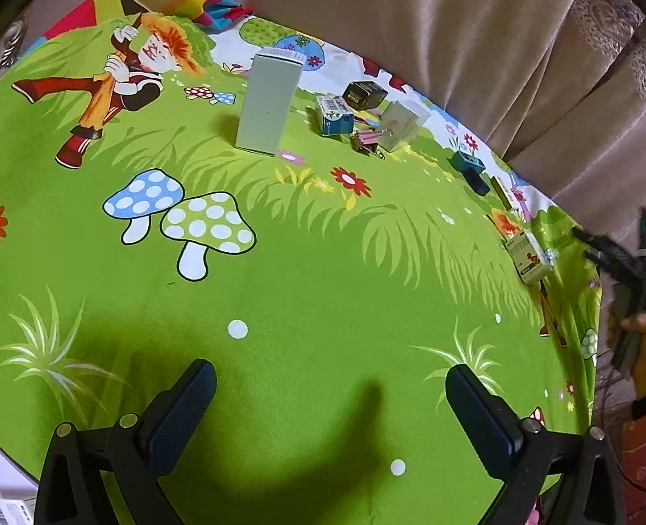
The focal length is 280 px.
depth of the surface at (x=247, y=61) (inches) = 13.9
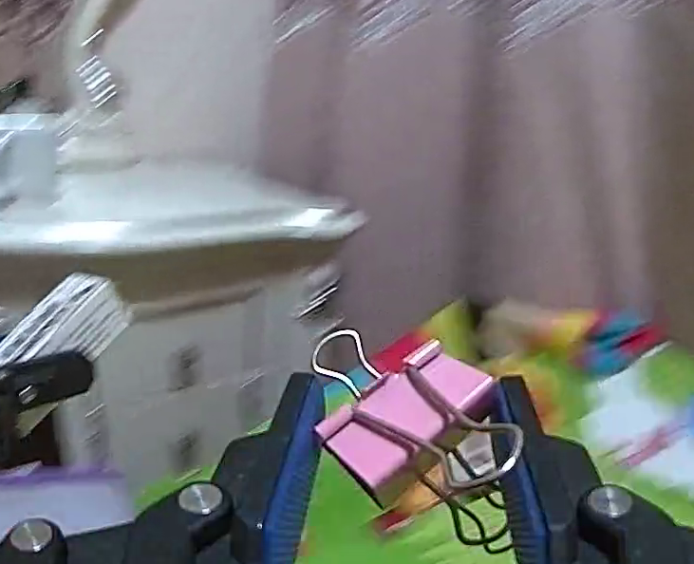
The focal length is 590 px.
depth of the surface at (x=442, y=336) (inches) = 22.2
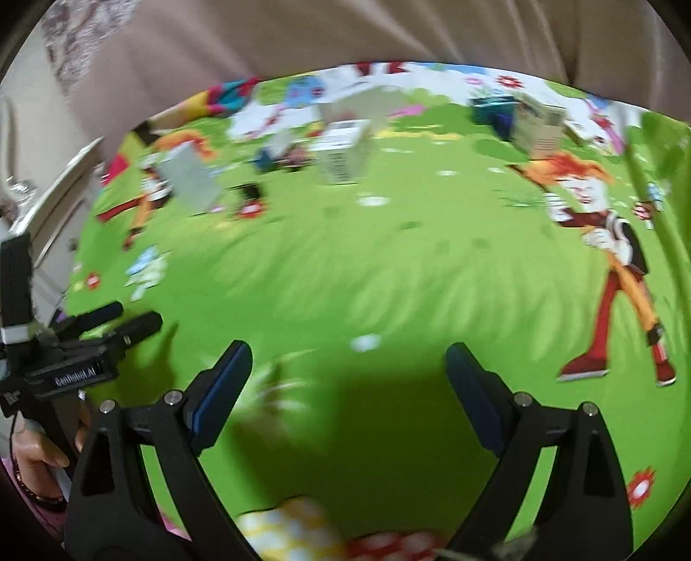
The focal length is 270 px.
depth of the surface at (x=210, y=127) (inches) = 16.9
